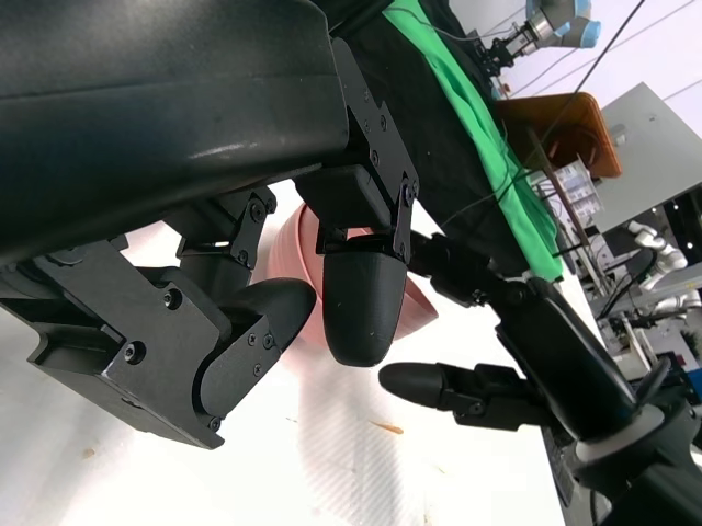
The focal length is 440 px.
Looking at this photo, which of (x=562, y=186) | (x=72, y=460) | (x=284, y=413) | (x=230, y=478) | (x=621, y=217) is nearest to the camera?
(x=72, y=460)

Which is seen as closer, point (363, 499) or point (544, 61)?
point (363, 499)

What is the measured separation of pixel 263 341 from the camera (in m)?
0.11

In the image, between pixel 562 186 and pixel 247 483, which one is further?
pixel 562 186

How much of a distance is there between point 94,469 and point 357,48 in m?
0.73

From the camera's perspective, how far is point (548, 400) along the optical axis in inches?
8.99

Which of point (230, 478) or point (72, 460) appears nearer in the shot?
point (72, 460)

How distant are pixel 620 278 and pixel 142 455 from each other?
3.04 m

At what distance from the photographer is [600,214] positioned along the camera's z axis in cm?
136.2

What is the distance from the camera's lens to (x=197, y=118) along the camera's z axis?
6.5 cm

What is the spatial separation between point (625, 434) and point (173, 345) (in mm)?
221

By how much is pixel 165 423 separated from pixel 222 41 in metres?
0.07

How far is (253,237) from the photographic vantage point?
147mm

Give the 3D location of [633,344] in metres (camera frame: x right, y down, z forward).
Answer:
(2.081, 0.616, 3.245)

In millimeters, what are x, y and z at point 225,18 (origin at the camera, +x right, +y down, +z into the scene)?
(-21, -40, 69)

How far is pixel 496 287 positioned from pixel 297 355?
144 millimetres

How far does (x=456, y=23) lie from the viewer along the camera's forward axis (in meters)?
1.14

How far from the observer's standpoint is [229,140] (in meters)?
0.07

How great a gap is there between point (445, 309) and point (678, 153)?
1160mm

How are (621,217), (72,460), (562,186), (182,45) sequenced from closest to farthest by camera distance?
(182,45), (72,460), (562,186), (621,217)

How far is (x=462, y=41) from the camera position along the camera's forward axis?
43.63 inches

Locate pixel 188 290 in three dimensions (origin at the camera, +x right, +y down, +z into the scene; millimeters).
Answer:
(-36, 6, 91)

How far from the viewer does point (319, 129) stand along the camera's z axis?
90mm
